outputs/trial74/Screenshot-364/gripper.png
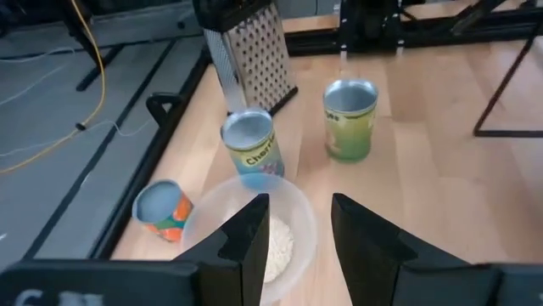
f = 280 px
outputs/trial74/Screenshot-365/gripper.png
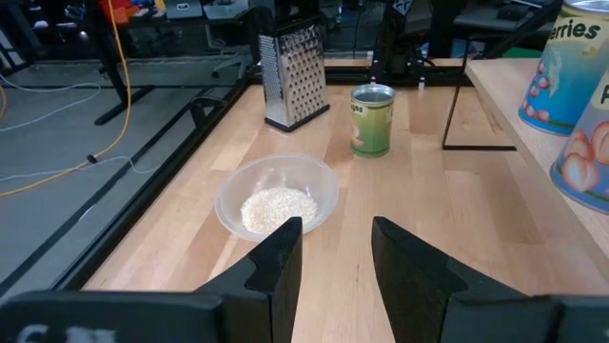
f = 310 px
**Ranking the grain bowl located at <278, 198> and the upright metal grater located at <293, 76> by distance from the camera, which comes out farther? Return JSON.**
{"estimate": "upright metal grater"}

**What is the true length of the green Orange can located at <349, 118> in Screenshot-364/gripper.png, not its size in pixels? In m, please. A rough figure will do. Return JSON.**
{"estimate_m": 0.11}

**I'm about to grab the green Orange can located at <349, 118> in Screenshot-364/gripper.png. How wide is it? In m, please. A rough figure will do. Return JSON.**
{"estimate_m": 0.06}

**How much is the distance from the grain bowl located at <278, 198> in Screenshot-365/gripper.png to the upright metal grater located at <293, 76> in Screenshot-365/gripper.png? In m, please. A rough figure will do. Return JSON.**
{"estimate_m": 0.24}

